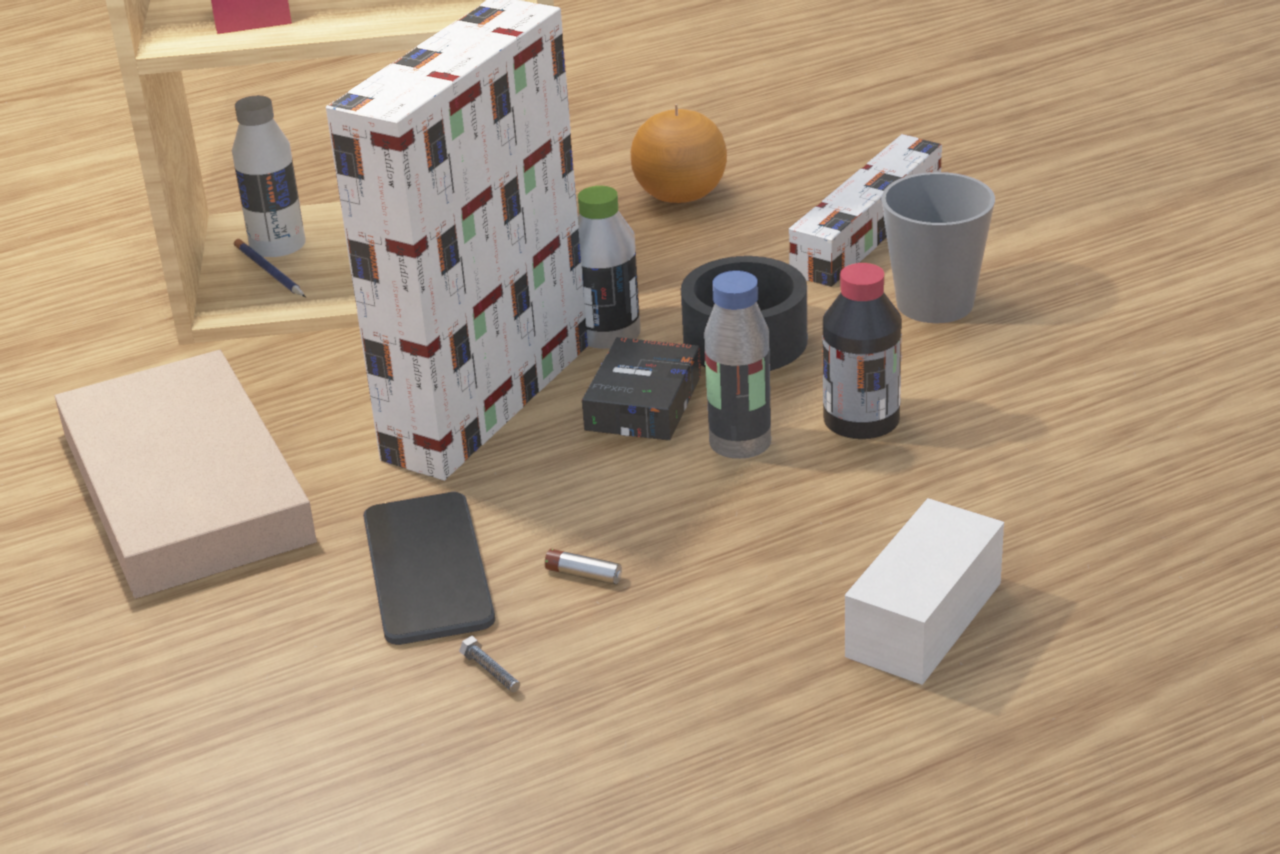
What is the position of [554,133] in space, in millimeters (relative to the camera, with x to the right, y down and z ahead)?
(-61, -209, 1461)

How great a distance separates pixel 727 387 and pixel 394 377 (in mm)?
230

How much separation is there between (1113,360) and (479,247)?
1.585ft

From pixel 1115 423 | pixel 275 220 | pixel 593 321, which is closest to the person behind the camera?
pixel 1115 423

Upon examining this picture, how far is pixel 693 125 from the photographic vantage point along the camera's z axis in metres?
1.729

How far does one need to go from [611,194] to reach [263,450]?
0.325m

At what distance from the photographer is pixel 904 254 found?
1.554 meters

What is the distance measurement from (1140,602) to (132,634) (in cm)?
64.4

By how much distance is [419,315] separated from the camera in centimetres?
137.0

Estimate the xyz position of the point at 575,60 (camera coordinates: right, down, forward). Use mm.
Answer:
(-64, -363, 2031)

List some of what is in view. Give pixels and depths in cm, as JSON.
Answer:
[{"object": "block", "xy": [923, 590], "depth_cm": 123.8}]

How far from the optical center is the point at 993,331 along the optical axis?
1.569 meters

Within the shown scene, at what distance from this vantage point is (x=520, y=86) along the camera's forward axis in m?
1.406

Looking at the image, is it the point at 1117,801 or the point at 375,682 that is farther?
the point at 375,682

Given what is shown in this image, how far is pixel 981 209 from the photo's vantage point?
1.575 meters

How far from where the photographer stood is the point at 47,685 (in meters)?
1.284

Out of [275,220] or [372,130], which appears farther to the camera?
[275,220]

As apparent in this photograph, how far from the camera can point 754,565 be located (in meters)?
1.346
